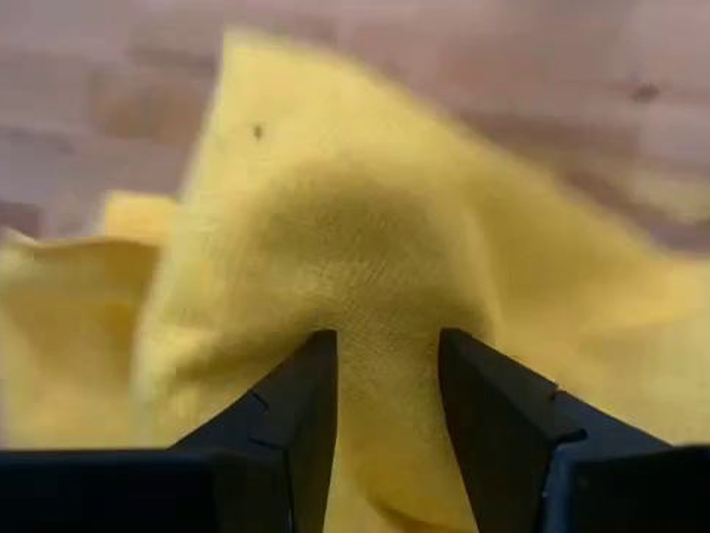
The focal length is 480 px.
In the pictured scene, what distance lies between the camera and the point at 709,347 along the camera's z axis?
0.20m

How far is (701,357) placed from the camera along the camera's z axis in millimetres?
200

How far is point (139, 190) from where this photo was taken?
0.860 feet

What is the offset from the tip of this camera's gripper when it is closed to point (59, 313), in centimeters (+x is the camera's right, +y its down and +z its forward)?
(-10.2, -0.4, 3.9)

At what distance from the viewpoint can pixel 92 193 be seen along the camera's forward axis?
10.54 inches

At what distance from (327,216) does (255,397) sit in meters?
0.04

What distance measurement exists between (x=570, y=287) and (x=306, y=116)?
0.474 feet

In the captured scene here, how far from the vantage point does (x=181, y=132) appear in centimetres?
25.8

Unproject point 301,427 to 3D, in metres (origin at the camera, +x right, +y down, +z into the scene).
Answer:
(-0.007, 0.021, 0.063)

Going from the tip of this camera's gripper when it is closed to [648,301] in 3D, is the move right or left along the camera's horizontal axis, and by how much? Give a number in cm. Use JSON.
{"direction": "right", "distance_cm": 11.7}

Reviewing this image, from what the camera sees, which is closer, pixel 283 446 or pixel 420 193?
pixel 283 446

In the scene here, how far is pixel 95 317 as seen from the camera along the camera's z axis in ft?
0.49

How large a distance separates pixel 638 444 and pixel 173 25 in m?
0.29

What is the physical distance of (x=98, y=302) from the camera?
0.15 meters

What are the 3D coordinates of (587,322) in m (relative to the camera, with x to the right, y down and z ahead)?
(0.098, 0.023, 0.203)

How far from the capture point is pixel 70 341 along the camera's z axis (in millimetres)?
150

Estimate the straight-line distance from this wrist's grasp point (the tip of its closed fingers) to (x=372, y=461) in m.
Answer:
0.03

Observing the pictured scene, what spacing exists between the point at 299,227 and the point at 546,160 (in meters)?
0.17

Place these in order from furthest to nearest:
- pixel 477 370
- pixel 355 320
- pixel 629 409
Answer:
pixel 629 409 > pixel 355 320 > pixel 477 370

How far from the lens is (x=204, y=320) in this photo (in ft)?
0.32

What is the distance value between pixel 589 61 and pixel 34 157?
302mm

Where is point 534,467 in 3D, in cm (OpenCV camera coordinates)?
(2.4, 2.7, 6.3)

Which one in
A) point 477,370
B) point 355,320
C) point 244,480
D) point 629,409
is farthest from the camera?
point 629,409

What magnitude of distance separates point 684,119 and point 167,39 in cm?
26.1

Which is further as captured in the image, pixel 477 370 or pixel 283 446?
pixel 477 370

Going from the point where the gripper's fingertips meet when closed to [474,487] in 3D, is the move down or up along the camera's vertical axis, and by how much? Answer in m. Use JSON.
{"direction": "down", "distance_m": 0.021}

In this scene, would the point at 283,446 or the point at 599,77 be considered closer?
the point at 283,446
